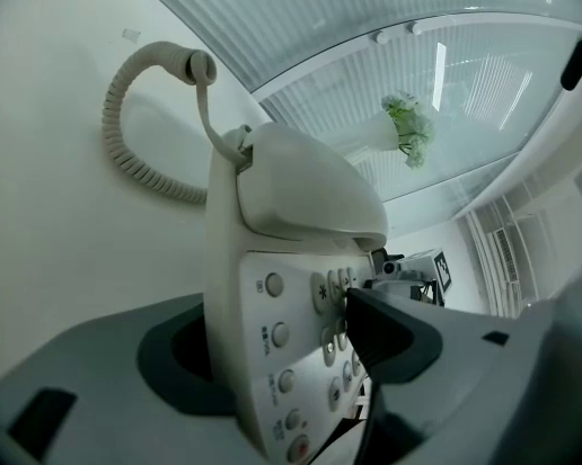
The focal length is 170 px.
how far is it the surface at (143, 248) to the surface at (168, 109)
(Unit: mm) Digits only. 137
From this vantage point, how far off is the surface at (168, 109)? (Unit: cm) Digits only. 12.2
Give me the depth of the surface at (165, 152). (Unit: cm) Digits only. 11.9
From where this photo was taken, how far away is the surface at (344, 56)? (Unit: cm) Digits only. 25.4
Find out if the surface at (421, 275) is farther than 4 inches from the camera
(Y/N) Y.
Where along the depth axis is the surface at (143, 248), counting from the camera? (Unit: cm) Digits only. 9.6
